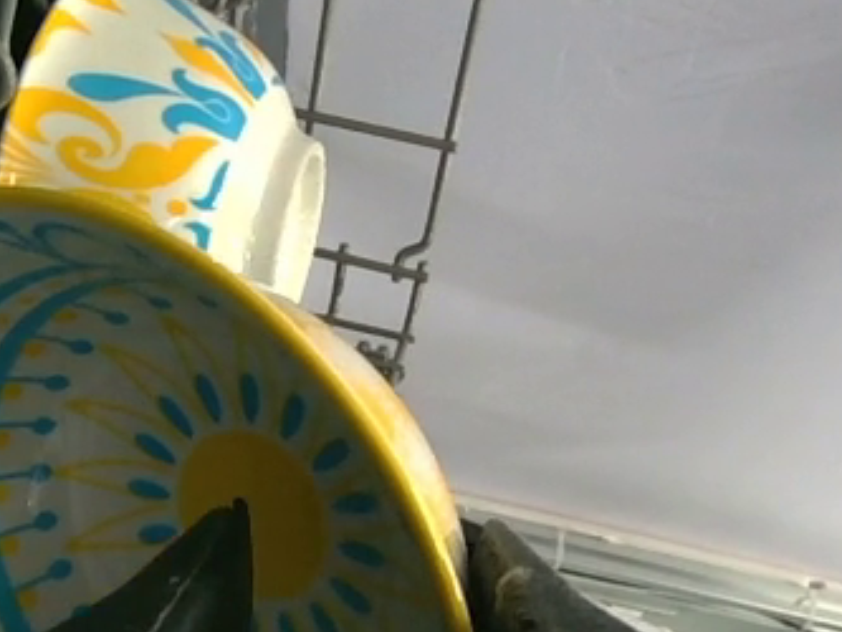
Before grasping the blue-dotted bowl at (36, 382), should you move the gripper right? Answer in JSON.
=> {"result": false}
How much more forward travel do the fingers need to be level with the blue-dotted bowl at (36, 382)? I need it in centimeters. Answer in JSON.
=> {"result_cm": 2.4}
